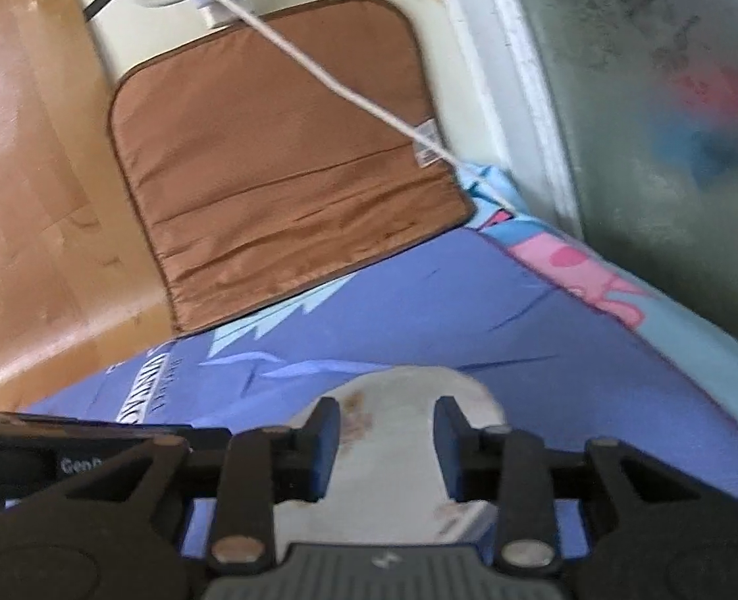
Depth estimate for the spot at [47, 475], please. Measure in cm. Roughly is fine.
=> 12
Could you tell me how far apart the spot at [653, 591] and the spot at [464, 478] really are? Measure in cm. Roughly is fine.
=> 5
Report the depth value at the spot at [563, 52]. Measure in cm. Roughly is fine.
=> 44
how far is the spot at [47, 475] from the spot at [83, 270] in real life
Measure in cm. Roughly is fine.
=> 54
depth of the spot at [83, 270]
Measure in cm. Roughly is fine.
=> 57
